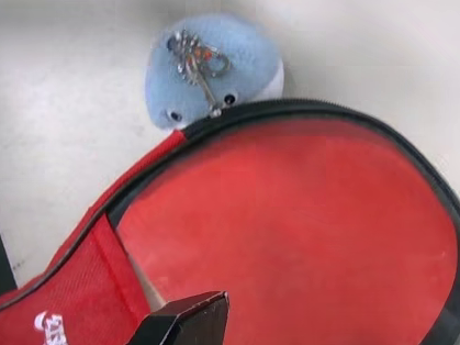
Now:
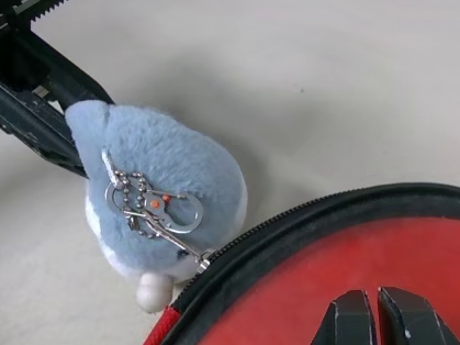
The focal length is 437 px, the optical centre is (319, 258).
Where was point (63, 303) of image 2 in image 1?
[63, 129]
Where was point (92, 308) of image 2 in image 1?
[88, 138]
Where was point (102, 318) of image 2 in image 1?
[95, 146]
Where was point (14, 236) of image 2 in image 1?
[23, 70]
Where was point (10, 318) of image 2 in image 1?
[16, 129]
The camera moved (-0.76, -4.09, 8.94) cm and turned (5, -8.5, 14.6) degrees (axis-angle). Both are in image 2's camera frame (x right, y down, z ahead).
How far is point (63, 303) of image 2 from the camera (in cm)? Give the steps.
In image 1: (63, 129)
Lens distortion: small
Corrected for the turn = (63, 129) rotated by (-5, 8.5, -14.6) degrees = (129, 231)
Disparity in y = 231 − 303 = -72 px
Pixels from centre = 231 − 258 = -27 px
Depth = (focal length × move down − pixels from centre × move ahead) ÷ disparity = (437 × (-4.09) − (-27) × 8.94) ÷ (-72) = (-1787.33 − (-241.38)) ÷ (-72) = -1545.95 ÷ (-72) = 21.5 cm
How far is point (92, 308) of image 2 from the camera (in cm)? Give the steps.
In image 1: (88, 138)
Lens distortion: small
Corrected for the turn = (88, 138) rotated by (-5, 8.5, -14.6) degrees = (152, 233)
Disparity in y = 233 − 308 = -75 px
Pixels from centre = 233 − 258 = -25 px
Depth = (focal length × move down − pixels from centre × move ahead) ÷ disparity = (437 × (-4.09) − (-25) × 8.94) ÷ (-75) = (-1787.33 − (-223.5)) ÷ (-75) = -1563.83 ÷ (-75) = 20.9 cm
